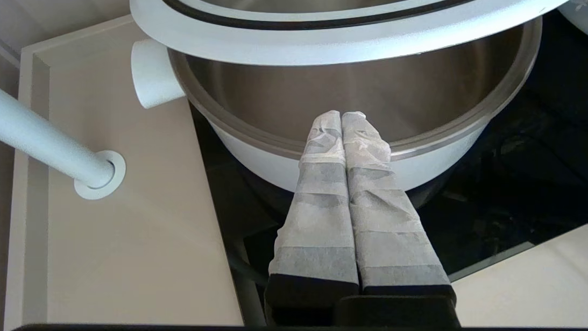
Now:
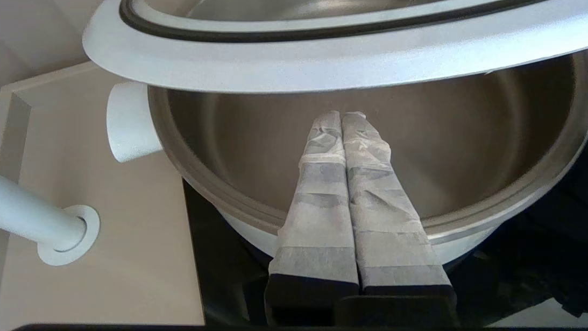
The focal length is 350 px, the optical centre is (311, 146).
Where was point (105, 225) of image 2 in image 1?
[130, 168]
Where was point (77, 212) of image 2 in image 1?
[106, 156]
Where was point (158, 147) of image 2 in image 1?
[180, 94]
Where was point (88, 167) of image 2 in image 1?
[110, 119]
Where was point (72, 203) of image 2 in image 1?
[101, 147]
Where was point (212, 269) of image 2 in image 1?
[225, 200]
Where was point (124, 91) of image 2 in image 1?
[145, 48]
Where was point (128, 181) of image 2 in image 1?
[147, 130]
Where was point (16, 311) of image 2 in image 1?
[63, 235]
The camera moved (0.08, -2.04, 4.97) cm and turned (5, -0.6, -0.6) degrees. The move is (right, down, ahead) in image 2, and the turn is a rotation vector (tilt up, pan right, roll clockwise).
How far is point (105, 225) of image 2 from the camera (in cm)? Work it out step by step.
In image 1: (130, 168)
Lens distortion: small
Corrected for the turn = (130, 168) rotated by (-5, 0.6, 0.6) degrees = (133, 197)
Shift in x = 133 - 105 = 28 px
Pixels from centre = 133 - 311 = -178 px
Depth = (focal length × move right - pixels from centre × move ahead) / shift = (350 × 0.08 - (-178) × 4.97) / 28 = (28 - (-884.66)) / 28 = 912.66 / 28 = 32.6 cm
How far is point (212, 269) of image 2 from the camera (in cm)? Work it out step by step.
In image 1: (225, 200)
Lens distortion: small
Corrected for the turn = (225, 200) rotated by (-5, 0.6, 0.6) degrees = (227, 231)
Shift in y = 231 - 269 = -38 px
Pixels from centre = 231 - 146 = 85 px
Depth = (focal length × move down - pixels from centre × move ahead) / shift = (350 × (-2.04) - 85 × 4.97) / (-38) = (-714 - 422.45) / (-38) = -1136.45 / (-38) = 29.9 cm
